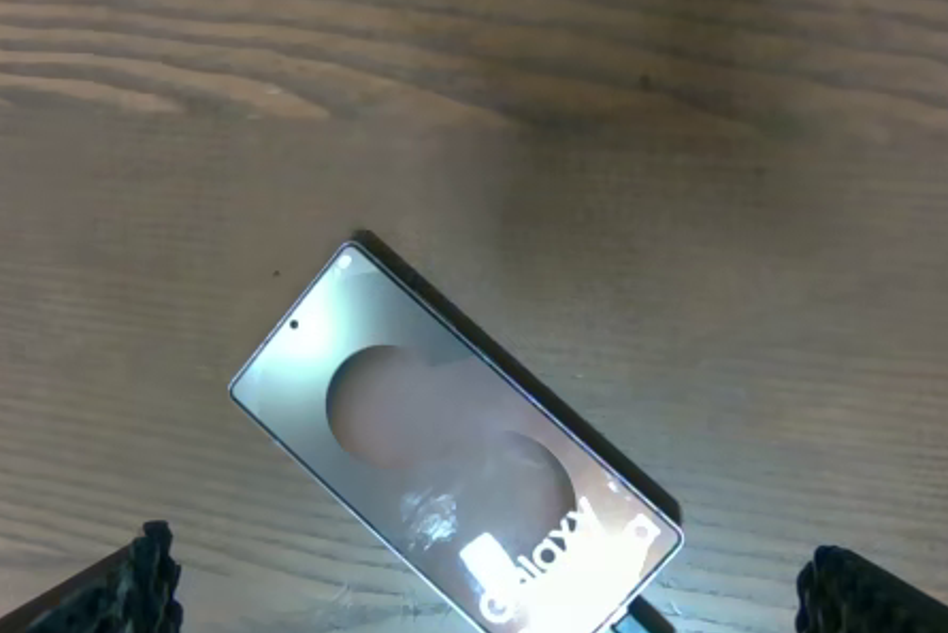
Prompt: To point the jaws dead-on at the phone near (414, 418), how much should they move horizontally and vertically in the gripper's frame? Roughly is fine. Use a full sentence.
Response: The gripper should go 3 centimeters to the left and 6 centimeters down.

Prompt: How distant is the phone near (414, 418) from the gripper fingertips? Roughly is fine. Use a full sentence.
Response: The distance from the fingertips to the phone near (414, 418) is 16 centimeters.

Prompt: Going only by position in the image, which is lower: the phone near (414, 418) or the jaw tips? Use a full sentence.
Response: In the image, the jaw tips appear lower than the phone near (414, 418).

